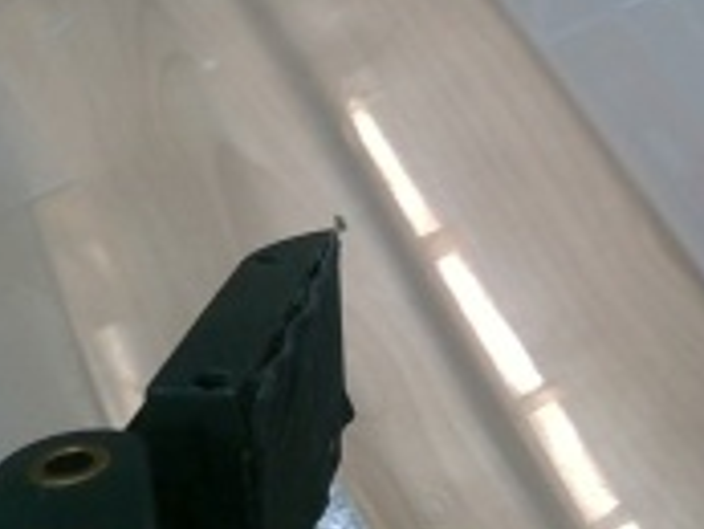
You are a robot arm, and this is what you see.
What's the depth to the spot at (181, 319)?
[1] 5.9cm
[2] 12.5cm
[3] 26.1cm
[3]
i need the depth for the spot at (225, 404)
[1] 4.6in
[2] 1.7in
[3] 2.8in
[3]
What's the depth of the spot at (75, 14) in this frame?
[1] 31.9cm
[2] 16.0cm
[1]
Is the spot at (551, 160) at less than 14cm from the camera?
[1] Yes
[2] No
[2]
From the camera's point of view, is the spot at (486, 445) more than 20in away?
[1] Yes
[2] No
[2]
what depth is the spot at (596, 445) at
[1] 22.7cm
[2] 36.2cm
[1]
